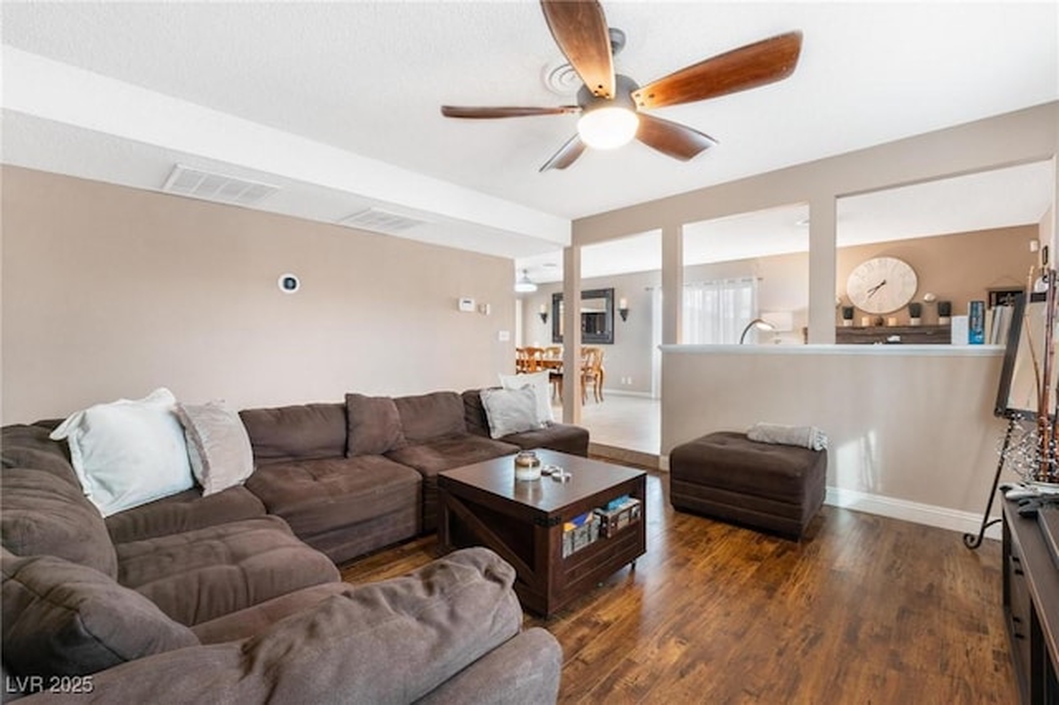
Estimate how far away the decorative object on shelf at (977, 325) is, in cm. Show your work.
Endpoints: (976, 300), (976, 345)
Real size ≈ 29.4 cm
Apparent size = 345 − 300 = 45 px
Focal length ≈ 460 px
Depth = focal length × real size ÷ apparent size = 460 × 29.4 ÷ 45 = 300.5 cm
